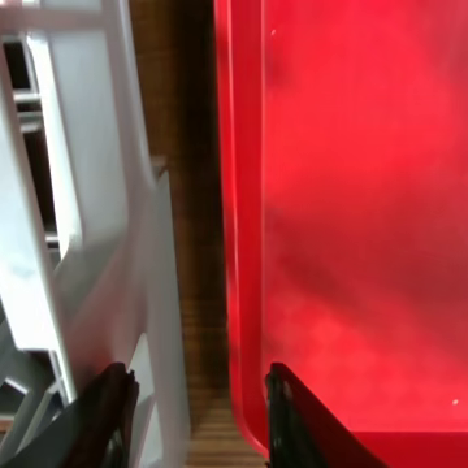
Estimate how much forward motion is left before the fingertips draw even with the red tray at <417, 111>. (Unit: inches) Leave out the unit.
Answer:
3.3
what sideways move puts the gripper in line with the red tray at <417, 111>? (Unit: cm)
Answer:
right by 7.8
